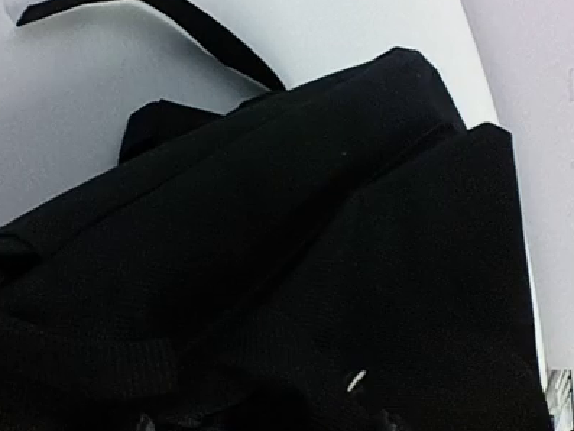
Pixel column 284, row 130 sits 14 cm from the camera.
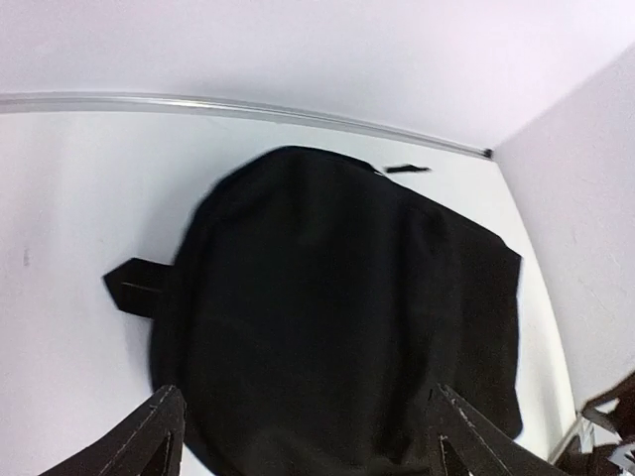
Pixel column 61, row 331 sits 24 cm from the camera.
